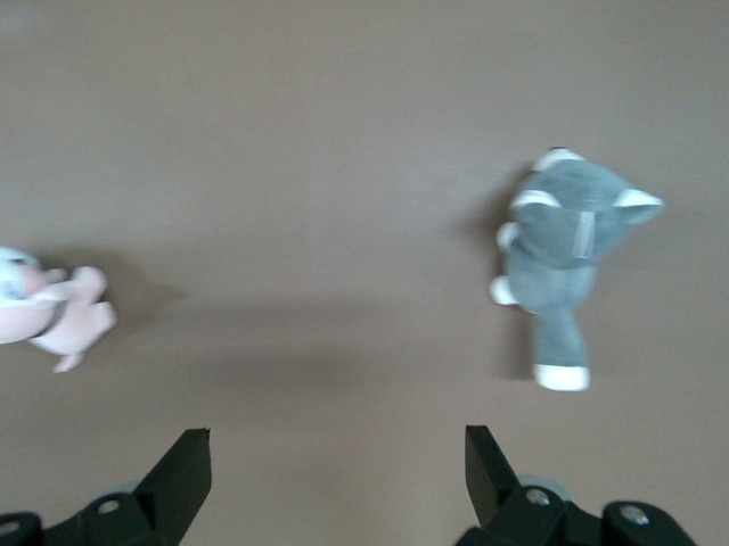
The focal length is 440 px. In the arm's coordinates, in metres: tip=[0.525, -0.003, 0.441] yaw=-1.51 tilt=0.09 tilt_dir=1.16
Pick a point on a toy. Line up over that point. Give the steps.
Toy: at (575, 209)
Where the gripper would land: (383, 293)
Offset right in the picture ~ 0.198 m
Offset up in the picture ~ 0.100 m
Picture right, in the arm's axes = (cos(yaw), sin(yaw)) = (cos(-1.51), sin(-1.51)) = (0.061, -0.998)
Picture up, in the arm's axes = (-sin(yaw), cos(yaw)) = (0.998, 0.061)
Move = offset right * picture right + offset up * picture up = 0.198 * (0.061, -0.998) + 0.100 * (0.998, 0.061) = (0.112, -0.192) m
New position = tip + move = (0.525, -0.003) + (0.112, -0.192) = (0.637, -0.195) m
Length of the move = sqrt(0.112**2 + (-0.192)**2) = 0.222 m
Lined up to begin with (within 0.02 m)? 0.222 >= 0.02, so no
